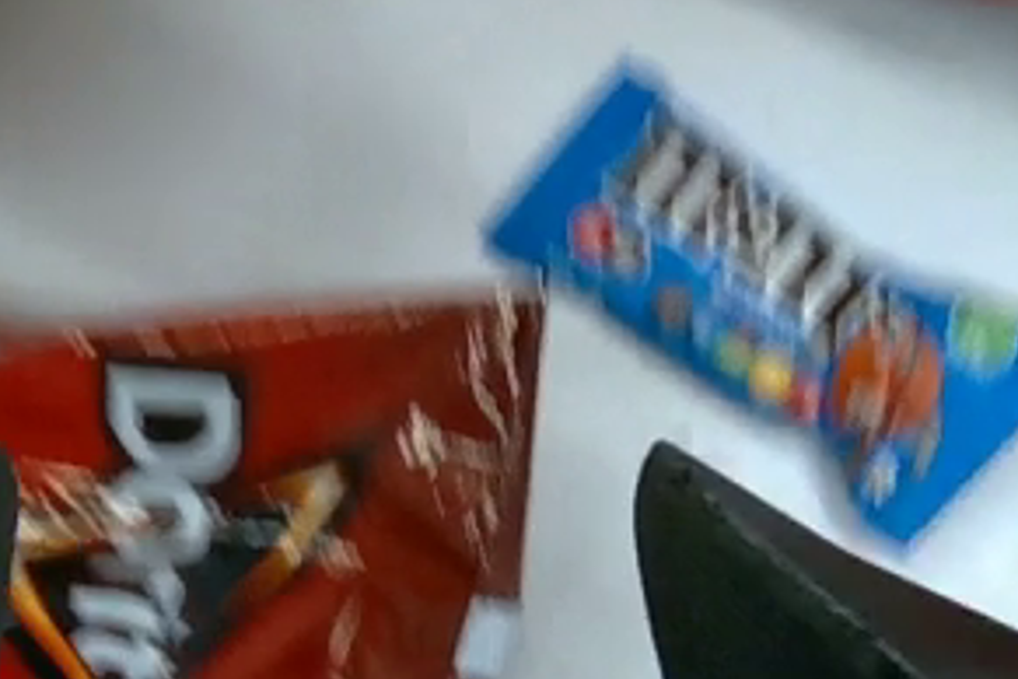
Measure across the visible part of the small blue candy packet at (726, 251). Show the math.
True size ≈ 13.7 cm
Edge pixels: (564, 132), (1000, 454)
Apparent size = sqrt((1000 - 564)^2 + (454 - 132)^2) = 542 px
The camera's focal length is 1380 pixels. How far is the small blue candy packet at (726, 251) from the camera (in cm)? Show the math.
Distance from the camera = focal length * true size / apparent size = 1380 * 13.7 / 542 = 34.9 cm
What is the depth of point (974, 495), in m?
0.348
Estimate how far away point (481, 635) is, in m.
0.281
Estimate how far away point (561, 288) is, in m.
0.376
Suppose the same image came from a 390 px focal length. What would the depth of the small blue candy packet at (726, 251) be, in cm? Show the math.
Distance from the camera = focal length * true size / apparent size = 390 * 13.7 / 542 = 9.9 cm
